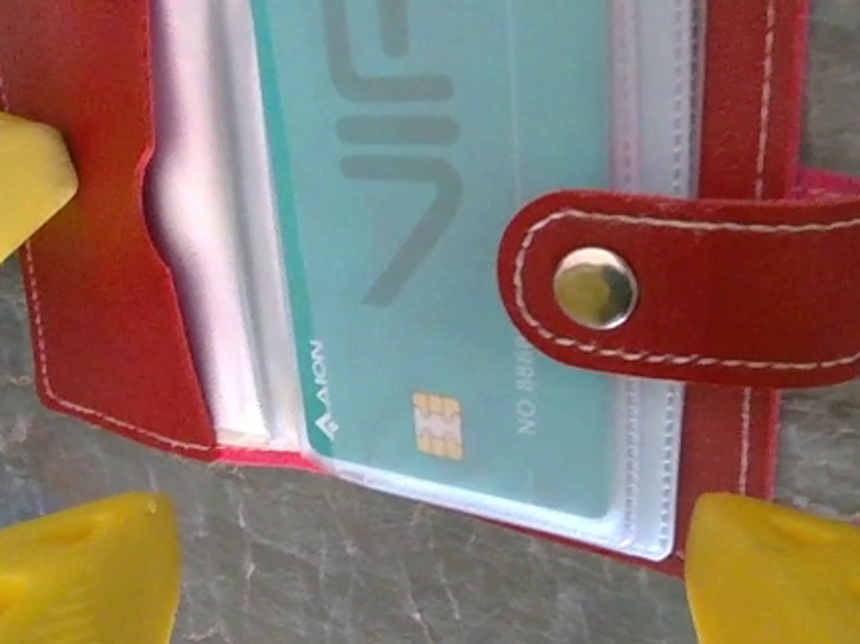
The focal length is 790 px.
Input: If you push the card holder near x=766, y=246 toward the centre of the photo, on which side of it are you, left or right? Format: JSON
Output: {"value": "right"}
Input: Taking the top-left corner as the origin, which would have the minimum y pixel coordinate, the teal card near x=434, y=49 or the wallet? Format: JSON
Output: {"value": "the teal card"}
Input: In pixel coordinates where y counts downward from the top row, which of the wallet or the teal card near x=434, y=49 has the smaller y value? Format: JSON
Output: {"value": "the teal card"}
